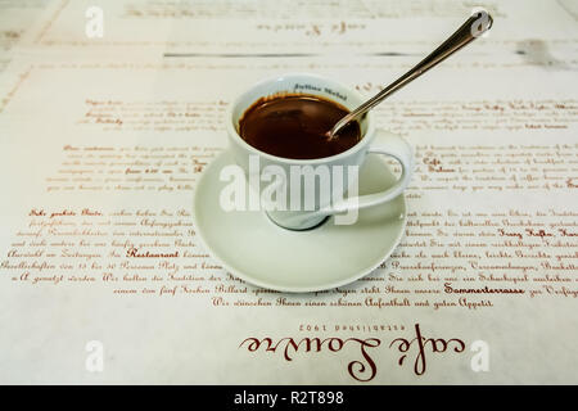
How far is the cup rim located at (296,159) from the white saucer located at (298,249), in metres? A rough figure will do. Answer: About 0.06 metres
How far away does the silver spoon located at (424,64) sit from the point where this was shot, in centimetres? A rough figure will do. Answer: About 31 centimetres
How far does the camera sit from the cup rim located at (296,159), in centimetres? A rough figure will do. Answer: About 31 centimetres
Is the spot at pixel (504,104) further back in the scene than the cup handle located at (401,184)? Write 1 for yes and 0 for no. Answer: 1
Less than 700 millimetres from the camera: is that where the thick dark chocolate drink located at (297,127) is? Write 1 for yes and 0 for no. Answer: 1
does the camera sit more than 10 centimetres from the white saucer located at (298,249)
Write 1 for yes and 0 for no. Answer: 1
